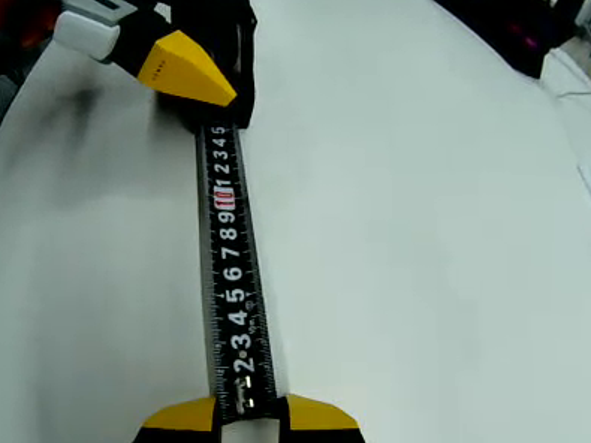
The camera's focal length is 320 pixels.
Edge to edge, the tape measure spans 2cm.
